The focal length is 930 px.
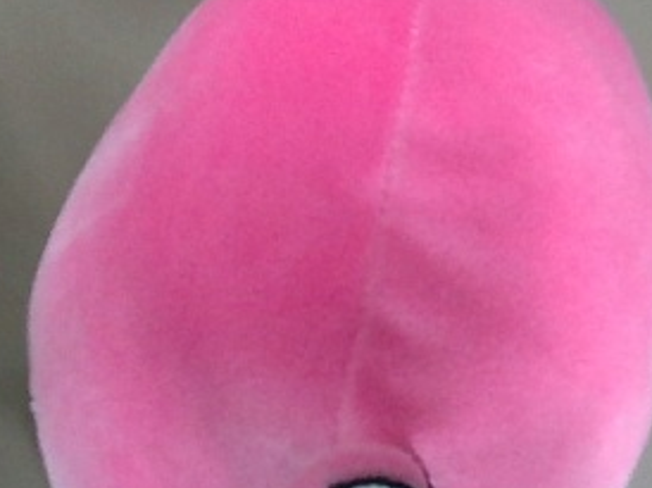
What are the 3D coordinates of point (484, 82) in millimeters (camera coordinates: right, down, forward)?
(30, -30, 170)

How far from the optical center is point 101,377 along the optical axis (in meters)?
0.165

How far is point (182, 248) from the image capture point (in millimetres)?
166

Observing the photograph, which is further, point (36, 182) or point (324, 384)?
point (36, 182)

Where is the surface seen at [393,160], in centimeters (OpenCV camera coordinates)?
(1.2, -1.5, 16.4)

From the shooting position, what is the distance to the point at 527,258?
0.536 ft

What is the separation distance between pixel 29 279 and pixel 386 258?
0.400 meters

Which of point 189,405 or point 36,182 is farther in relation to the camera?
point 36,182

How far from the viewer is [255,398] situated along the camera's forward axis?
0.155 metres

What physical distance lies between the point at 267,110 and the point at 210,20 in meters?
0.030

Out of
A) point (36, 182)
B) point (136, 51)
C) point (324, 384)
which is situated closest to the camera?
point (324, 384)

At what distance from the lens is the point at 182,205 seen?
16.8 centimetres

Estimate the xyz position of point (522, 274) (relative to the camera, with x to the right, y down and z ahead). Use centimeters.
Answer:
(3.5, 0.6, 16.2)

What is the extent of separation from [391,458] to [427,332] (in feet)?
0.077

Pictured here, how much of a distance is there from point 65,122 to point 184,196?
1.066 ft

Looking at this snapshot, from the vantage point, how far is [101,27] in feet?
1.469

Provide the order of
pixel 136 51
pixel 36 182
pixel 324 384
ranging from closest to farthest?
pixel 324 384
pixel 136 51
pixel 36 182

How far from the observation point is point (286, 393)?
154 mm

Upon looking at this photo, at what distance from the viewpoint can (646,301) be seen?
17.1 cm

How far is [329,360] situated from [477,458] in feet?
0.098

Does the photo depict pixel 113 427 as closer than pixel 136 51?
Yes

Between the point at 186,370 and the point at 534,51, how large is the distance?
0.286 feet

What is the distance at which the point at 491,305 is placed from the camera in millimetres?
160
